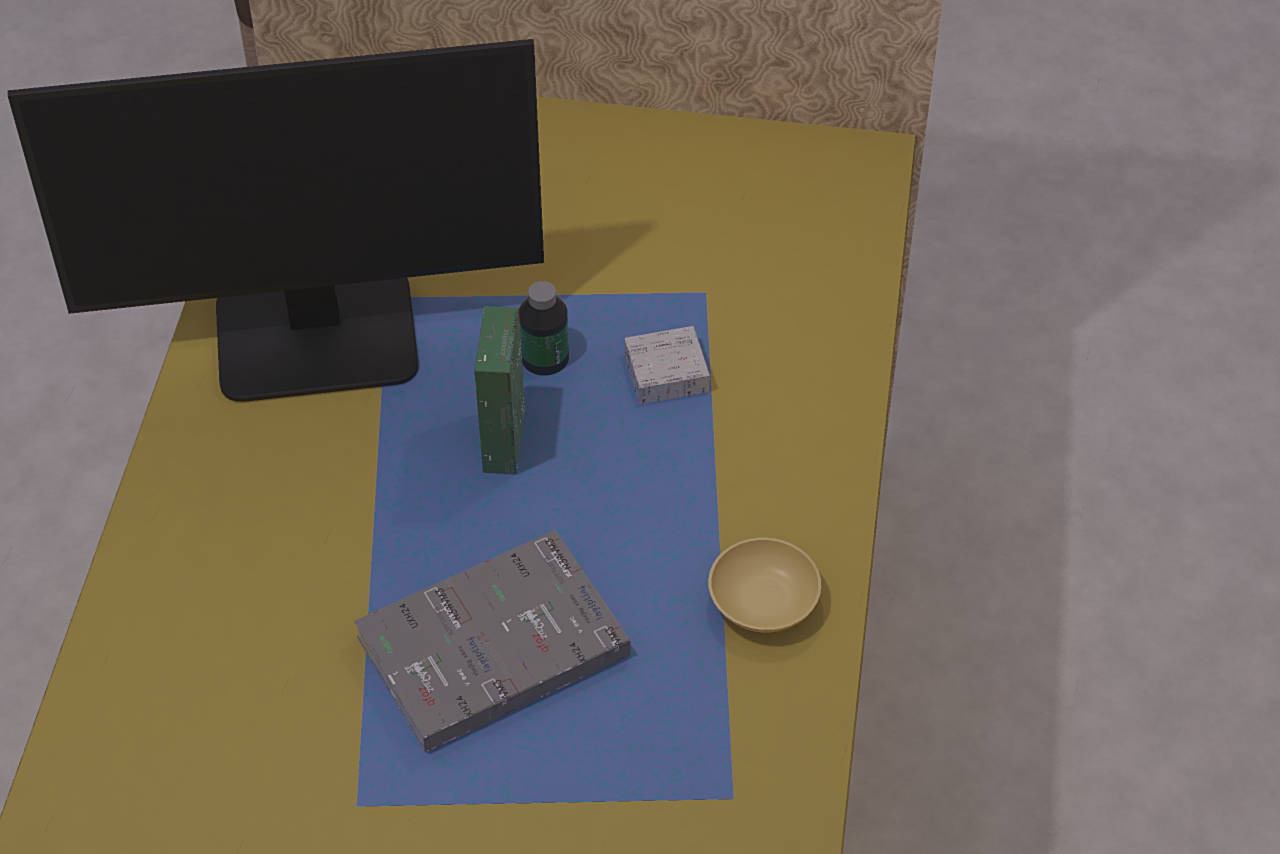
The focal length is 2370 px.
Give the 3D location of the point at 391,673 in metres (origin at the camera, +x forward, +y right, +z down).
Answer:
(2.349, -0.247, 0.245)

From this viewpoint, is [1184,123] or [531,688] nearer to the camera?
[531,688]

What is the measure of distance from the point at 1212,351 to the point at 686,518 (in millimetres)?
1307

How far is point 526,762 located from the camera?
91.19 inches

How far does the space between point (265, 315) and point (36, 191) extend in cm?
33.5

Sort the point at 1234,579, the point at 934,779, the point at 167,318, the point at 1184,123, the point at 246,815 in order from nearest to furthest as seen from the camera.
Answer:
1. the point at 246,815
2. the point at 934,779
3. the point at 1234,579
4. the point at 167,318
5. the point at 1184,123

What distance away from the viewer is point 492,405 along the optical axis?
8.045 feet

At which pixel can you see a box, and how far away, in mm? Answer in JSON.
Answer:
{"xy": [500, 389], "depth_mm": 2431}

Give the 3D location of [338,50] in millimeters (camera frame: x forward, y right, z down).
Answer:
(2902, -370, -462)

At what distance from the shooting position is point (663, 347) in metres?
2.616

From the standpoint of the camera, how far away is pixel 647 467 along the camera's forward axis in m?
2.547

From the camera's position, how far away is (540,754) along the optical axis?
2.322 m

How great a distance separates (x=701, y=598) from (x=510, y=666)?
0.719 ft

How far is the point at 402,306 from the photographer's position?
2.681 m

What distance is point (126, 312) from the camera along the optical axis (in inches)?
140.30

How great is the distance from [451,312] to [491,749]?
0.580m

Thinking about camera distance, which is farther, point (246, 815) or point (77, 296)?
point (77, 296)

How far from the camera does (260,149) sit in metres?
2.426
